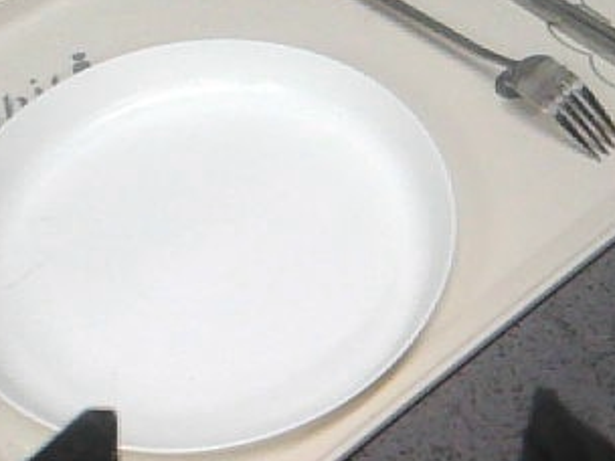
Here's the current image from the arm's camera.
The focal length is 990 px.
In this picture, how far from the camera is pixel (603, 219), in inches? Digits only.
14.7
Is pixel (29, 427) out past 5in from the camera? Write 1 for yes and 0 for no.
1
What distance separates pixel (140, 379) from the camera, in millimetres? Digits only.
339
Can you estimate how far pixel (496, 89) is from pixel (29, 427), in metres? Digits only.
0.226
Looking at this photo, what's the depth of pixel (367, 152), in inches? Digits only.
15.4
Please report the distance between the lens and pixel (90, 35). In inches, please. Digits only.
17.7
